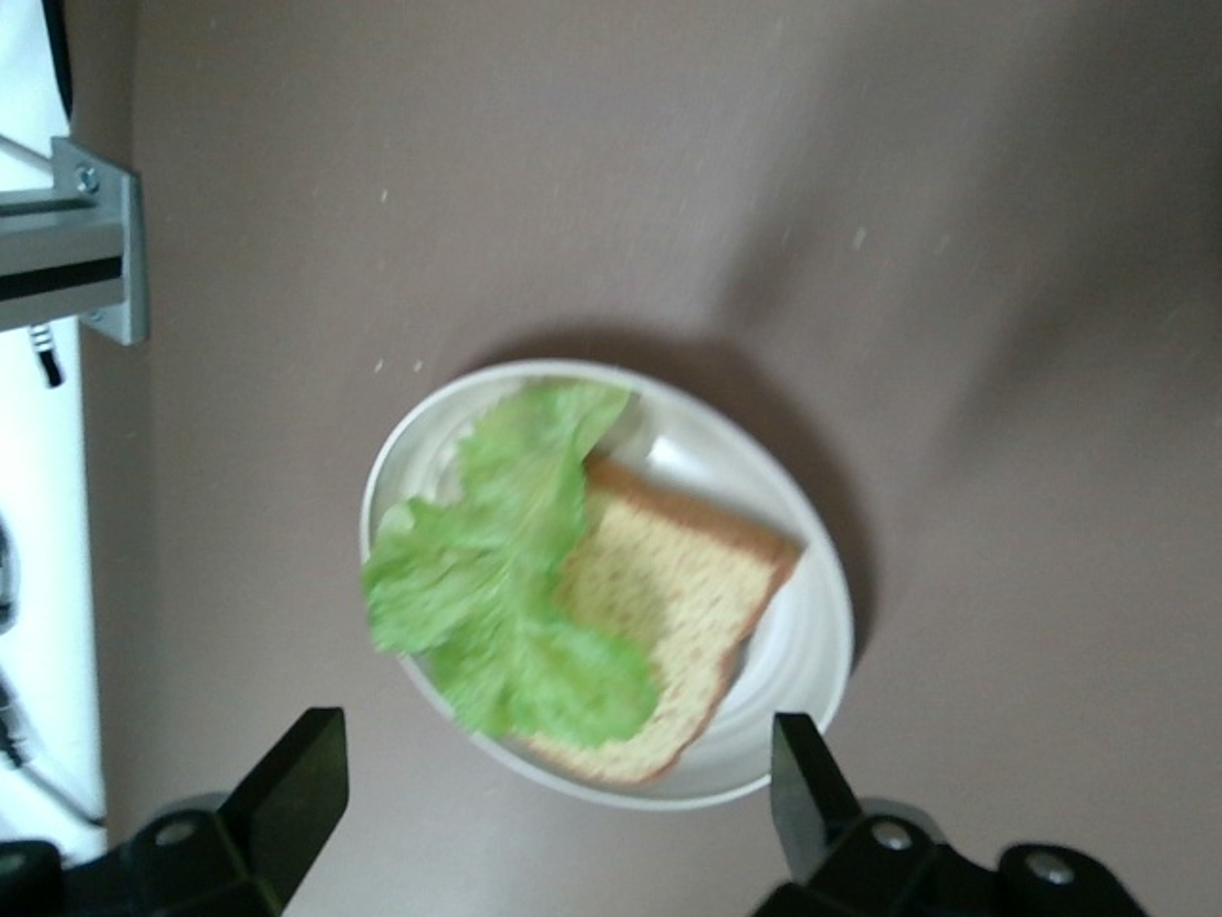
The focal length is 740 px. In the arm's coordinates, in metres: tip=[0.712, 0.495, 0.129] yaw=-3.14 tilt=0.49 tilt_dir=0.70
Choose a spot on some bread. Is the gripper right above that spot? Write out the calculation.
Bread: at (669, 572)
Going straight down, the gripper lands at: (705, 503)
Offset right in the image ≈ -0.010 m
Offset up in the image ≈ -0.024 m
Image right, in the arm's axes = (cos(yaw), sin(yaw)) = (cos(-3.14), sin(-3.14)) = (-1.000, -0.002)
Image up, in the arm's axes = (-sin(yaw), cos(yaw)) = (0.002, -1.000)
Move = offset right · image right + offset up · image up = -0.010 · (-1.000, -0.002) + (-0.024) · (0.002, -1.000) = (0.010, 0.024) m
Target = tip + move = (0.712, 0.495) + (0.010, 0.024) = (0.722, 0.519) m
Length of the move = √(0.010² + 0.024²) = 0.026 m
Lined up (within 0.02 m)? 0.026 ≥ 0.02, so no
